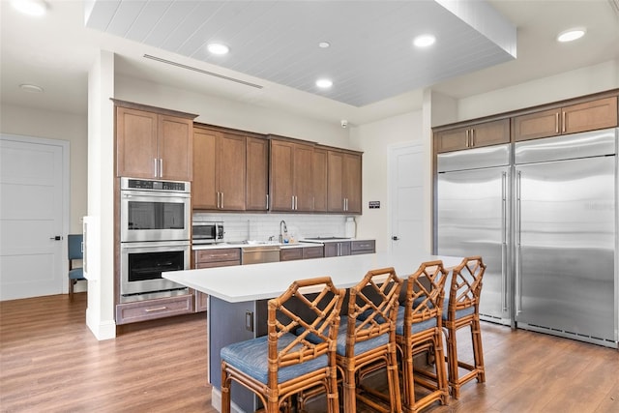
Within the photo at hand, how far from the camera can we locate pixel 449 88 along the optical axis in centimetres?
487

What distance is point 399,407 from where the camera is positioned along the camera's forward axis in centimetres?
222

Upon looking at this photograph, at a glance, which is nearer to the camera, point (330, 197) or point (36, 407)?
point (36, 407)

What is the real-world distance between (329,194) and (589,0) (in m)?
4.10

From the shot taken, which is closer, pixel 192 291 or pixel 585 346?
pixel 585 346

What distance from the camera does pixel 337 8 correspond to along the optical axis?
2213 mm

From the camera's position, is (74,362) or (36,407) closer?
(36,407)

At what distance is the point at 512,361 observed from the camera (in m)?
3.22

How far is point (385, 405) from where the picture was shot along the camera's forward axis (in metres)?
2.44

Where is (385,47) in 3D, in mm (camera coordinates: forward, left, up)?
(2738, -553, 1155)

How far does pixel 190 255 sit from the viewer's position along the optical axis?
4383mm

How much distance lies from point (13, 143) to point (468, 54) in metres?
6.24

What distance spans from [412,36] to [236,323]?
221 centimetres

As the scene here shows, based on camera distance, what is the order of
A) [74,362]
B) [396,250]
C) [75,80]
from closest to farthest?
[74,362]
[75,80]
[396,250]

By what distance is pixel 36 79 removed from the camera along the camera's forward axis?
4555mm

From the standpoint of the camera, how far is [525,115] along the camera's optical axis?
4.13m

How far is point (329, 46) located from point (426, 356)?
257cm

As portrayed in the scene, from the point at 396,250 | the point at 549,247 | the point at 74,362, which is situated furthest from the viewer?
the point at 396,250

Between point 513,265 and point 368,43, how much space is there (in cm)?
301

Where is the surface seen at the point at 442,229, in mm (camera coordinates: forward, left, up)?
(4789, -1693, -295)

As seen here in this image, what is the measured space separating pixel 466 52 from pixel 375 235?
404 cm

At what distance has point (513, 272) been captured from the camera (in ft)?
13.8

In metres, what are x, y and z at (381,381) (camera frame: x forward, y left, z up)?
(2.80, -0.54, -1.30)
